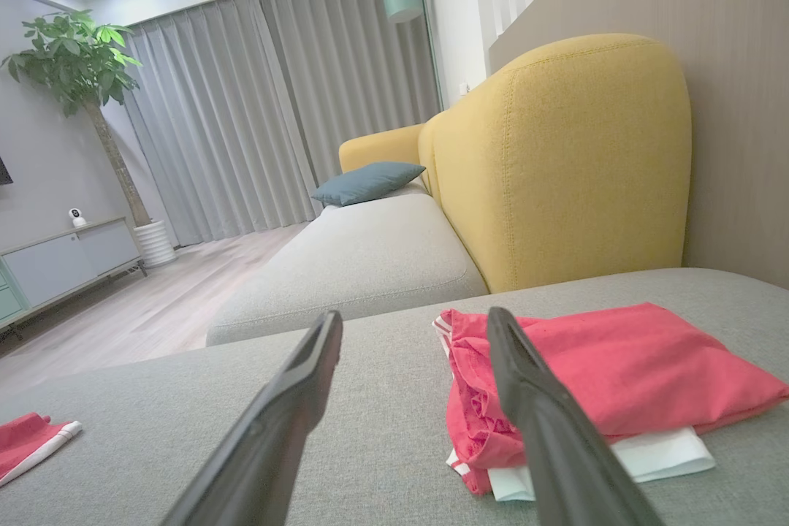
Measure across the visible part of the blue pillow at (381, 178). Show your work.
Actual span ≈ 53.5 cm
Edge pixels: (320, 200), (419, 165)
Apparent span = √((419 − 320)² + (200 − 165)²) = 105 px
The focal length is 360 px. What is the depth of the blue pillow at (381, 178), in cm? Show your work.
Depth = focal length × actual span ÷ apparent span = 360 × 53.5 ÷ 105 = 183.4 cm
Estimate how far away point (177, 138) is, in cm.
347.7
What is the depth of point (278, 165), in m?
3.64
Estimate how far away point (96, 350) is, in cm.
159.6
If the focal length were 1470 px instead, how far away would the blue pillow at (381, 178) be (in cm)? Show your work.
Depth = focal length × actual span ÷ apparent span = 1470 × 53.5 ÷ 105 = 749.0 cm
